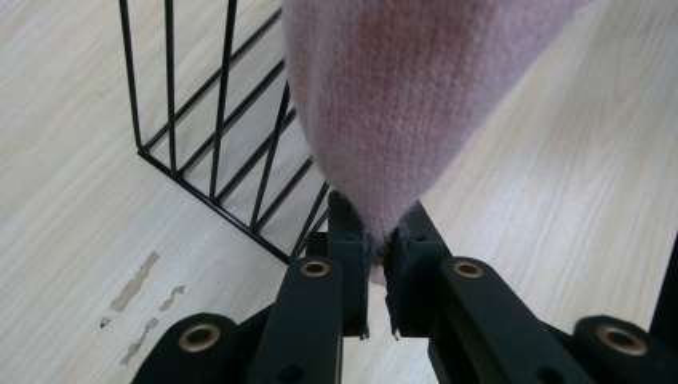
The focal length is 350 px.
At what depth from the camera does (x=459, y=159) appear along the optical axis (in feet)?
0.82

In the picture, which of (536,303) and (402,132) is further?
(536,303)

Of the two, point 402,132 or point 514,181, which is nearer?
point 402,132

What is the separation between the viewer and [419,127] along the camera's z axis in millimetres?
74

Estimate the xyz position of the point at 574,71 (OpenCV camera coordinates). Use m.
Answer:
(0.190, -0.098, 0.278)

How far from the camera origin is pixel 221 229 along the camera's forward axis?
8.81 inches

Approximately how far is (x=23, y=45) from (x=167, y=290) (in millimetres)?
222

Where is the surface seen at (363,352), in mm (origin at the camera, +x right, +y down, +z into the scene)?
(15, 96, 207)

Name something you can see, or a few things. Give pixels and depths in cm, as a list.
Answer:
- cloth [392,96]: 7.1 cm

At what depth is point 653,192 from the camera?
249mm

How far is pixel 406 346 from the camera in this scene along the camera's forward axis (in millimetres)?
210

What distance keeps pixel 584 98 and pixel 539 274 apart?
0.15m

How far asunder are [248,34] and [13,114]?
0.18m

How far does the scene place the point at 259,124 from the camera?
0.25 meters

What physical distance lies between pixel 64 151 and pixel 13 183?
0.04 metres

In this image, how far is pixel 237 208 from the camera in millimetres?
229

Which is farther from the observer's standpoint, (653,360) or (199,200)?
(199,200)

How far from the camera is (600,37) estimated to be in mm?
290
